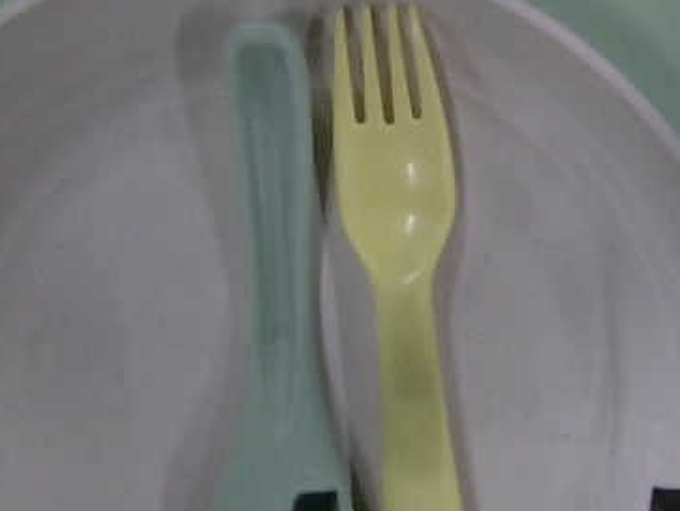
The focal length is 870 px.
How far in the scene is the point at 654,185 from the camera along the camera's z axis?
17.1 centimetres

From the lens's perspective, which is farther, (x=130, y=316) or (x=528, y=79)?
(x=130, y=316)

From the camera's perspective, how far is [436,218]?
0.183m

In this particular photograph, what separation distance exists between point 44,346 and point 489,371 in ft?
0.320

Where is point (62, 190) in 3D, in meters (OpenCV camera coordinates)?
(-0.059, -0.014, 0.193)

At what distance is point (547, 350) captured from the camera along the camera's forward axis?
19.1cm

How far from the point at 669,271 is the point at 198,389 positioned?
0.350 ft

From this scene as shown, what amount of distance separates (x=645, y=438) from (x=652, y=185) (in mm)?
60

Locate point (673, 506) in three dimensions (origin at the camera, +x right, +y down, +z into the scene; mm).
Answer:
(55, 42, 141)

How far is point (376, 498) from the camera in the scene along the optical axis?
0.199 metres

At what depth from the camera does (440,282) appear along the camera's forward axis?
191 millimetres

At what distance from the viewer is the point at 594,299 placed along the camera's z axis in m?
0.189

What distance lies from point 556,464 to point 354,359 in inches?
2.04

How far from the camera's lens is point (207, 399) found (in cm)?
19.8

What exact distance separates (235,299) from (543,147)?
7.4 centimetres

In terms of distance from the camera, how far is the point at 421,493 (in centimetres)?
19.0

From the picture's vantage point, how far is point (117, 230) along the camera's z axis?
0.194 meters

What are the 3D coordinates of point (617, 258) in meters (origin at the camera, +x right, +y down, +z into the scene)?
(0.061, 0.001, 0.186)

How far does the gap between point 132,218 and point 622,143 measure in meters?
0.105

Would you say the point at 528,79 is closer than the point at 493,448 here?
Yes
